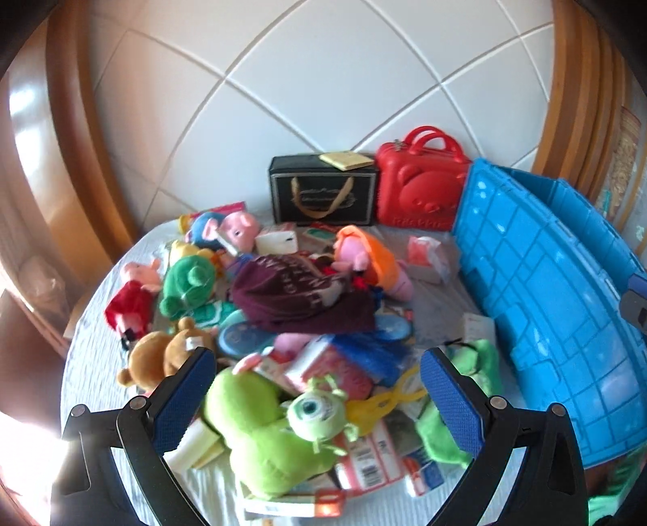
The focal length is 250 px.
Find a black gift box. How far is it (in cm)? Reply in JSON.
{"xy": [324, 190], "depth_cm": 61.3}
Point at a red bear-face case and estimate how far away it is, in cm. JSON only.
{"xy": [421, 186], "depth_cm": 56.5}
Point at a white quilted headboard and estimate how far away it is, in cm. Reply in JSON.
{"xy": [324, 81], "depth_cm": 51.0}
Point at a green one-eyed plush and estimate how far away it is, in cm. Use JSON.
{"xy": [283, 421], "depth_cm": 27.6}
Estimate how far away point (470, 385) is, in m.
0.076
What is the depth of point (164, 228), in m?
0.709
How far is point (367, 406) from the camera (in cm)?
29.7
